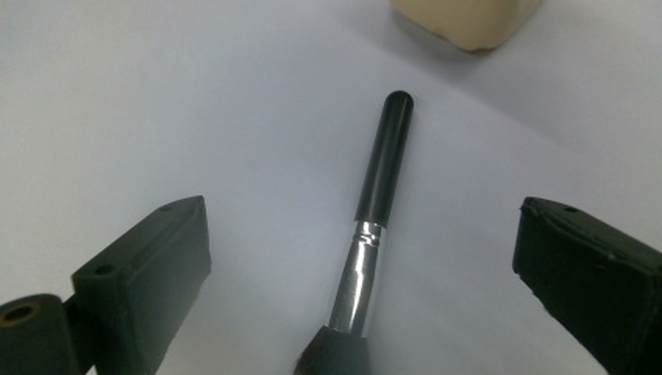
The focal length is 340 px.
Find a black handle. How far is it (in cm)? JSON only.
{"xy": [373, 211], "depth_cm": 16.5}
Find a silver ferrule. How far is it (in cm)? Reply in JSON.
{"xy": [348, 319], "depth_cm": 14.8}
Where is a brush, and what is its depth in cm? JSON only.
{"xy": [334, 355], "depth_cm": 13.9}
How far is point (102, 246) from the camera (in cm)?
19.7
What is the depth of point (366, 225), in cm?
16.4
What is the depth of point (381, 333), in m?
0.161
